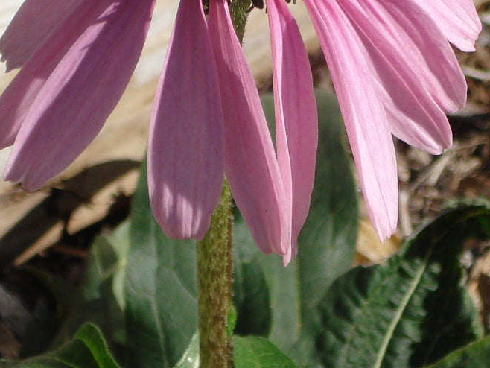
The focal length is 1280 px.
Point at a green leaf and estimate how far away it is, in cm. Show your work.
Pixel: (313, 236)
Edges: (281, 349), (333, 97)
Apparent size = √((333 − 281)² + (349 − 97)²) = 257 px
Real size ≈ 5.4 cm
Depth = focal length × real size / apparent size = 1280 × 5.4 / 257 = 26.9 cm
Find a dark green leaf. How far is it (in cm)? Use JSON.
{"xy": [157, 293], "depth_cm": 25.2}
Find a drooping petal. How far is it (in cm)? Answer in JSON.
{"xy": [247, 136], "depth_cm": 18.1}
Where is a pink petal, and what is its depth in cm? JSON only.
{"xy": [291, 107], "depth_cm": 18.8}
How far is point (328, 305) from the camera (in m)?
0.245
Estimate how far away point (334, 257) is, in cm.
26.6
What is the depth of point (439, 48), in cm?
19.2
